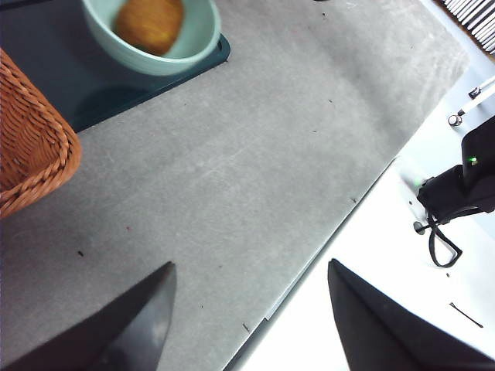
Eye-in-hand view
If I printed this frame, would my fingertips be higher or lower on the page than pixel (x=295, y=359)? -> The fingertips are higher in the frame.
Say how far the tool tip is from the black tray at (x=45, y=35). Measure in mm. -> It's 370 mm.
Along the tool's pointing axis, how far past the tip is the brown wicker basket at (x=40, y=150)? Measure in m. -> Roughly 0.16 m.
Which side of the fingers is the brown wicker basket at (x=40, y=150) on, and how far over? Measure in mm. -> Around 166 mm left.
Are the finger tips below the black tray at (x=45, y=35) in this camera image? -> Yes.
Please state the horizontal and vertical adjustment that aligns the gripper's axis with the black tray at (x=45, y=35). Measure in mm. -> Shift 215 mm left and 90 mm up.
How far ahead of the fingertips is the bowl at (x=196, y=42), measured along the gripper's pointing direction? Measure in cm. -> Around 30 cm forward.
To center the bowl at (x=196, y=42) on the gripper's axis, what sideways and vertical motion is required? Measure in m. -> Move the gripper 0.06 m left and 0.08 m up.
